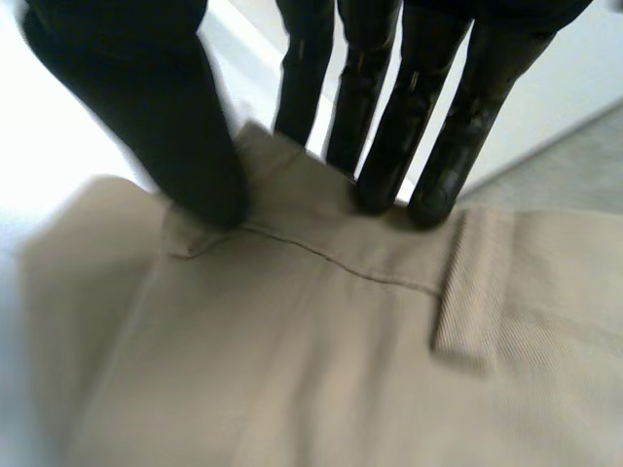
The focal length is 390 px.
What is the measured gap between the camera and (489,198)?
0.821 m

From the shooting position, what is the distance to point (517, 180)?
79.4 centimetres

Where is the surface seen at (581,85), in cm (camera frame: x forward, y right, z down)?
(74.4, 53.6, -28.5)

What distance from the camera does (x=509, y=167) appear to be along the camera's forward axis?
0.822 metres

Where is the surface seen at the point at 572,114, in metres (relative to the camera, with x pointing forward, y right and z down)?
(0.771, 0.538, -0.236)

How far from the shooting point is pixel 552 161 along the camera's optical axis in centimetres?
75.8

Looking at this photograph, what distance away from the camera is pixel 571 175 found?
0.717m

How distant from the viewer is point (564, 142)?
30.10 inches

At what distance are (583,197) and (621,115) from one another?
18.2 centimetres

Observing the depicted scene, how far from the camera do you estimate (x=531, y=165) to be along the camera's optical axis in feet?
2.589

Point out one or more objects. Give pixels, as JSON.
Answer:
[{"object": "cloth", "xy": [340, 370]}]

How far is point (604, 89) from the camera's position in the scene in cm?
74.2
